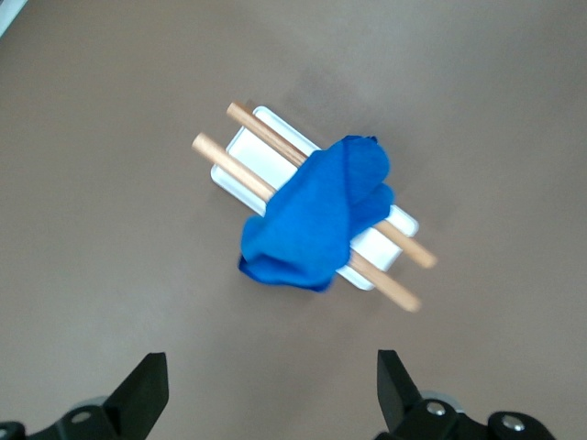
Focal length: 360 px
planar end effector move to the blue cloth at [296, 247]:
1.0 cm right, 3.1 cm up
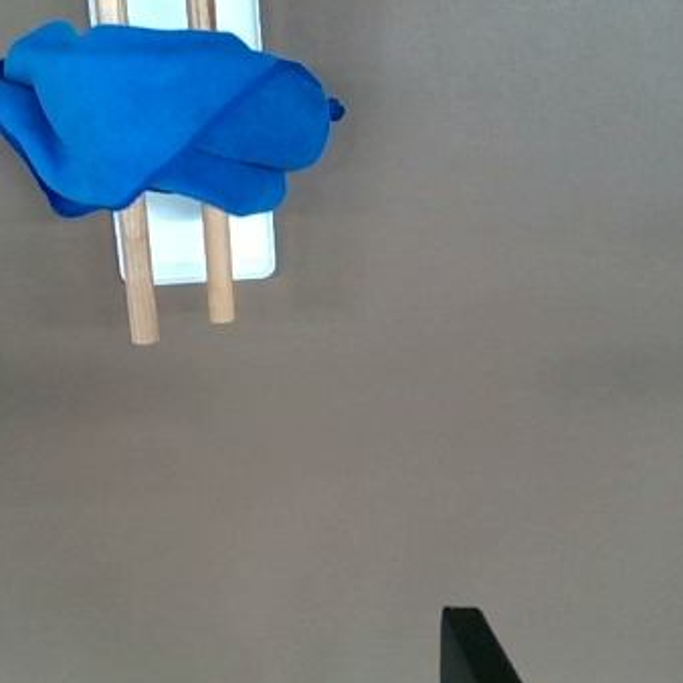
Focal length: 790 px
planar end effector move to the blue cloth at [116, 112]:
5.9 cm left, 14.6 cm up
